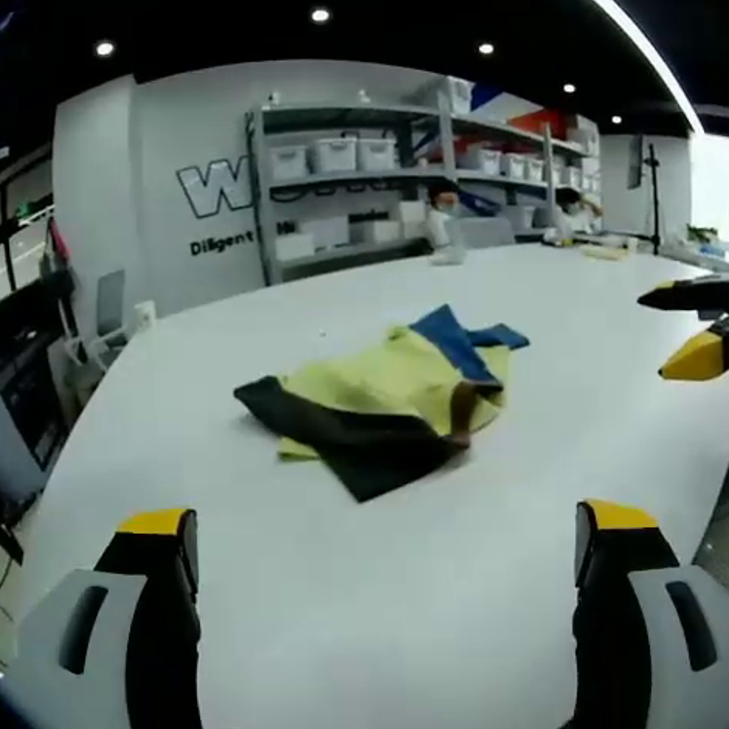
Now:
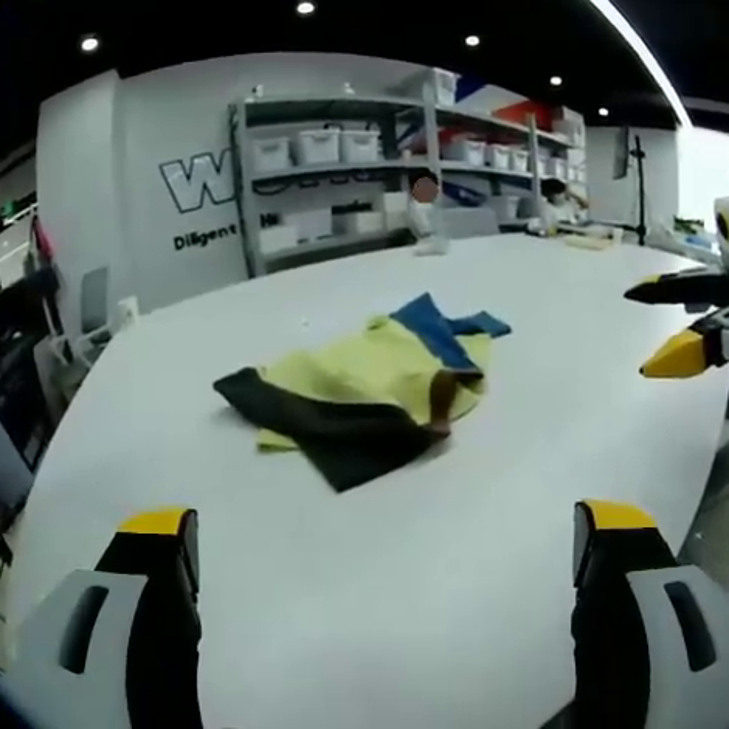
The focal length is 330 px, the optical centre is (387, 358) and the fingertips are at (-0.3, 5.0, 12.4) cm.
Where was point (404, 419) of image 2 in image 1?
[425, 431]
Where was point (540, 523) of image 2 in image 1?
[553, 532]
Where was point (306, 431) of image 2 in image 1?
[327, 441]
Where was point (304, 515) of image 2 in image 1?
[321, 524]
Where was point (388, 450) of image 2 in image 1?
[408, 461]
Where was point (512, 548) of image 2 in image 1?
[526, 557]
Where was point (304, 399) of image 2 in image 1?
[326, 409]
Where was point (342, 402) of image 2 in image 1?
[363, 412]
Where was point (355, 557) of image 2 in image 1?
[374, 566]
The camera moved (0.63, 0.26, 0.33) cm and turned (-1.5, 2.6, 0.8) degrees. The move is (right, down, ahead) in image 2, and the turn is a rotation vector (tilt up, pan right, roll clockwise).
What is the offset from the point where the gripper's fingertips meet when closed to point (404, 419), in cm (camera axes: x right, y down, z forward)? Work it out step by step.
In image 1: (425, 431)
Lens distortion: small
Without the rotation = (425, 431) rotated by (1.5, -2.6, -0.8) degrees = (411, 421)
Disparity in x = 411 - 404 = 7 px, too small to triangulate
Estimated depth: about 26.9 cm
Right of the camera = (x - centre x) * depth / focal length = (404 - 387) * 26.9 / 330 = 1.4 cm
Down from the camera = (y - centre y) * depth / focal length = (419 - 358) * 26.9 / 330 = 5.0 cm
From the fingertips = (right, down, depth) - fingertips = (1.4, 5.0, 26.9) - (-0.3, 5.0, 12.4) = (1.7, 0.0, 14.5) cm
Would the fingertips close on that exact spot? no
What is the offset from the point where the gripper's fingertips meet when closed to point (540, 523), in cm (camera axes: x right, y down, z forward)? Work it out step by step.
In image 1: (553, 532)
Lens distortion: too large to triangulate
Estimated depth: about 18.9 cm
Right of the camera: about 10.5 cm
Down from the camera: about 11.3 cm
From the fingertips = (right, down, depth) - fingertips = (10.5, 11.3, 18.9) - (-0.3, 5.0, 12.4) = (10.8, 6.3, 6.5) cm
Would the fingertips close on that exact spot? no
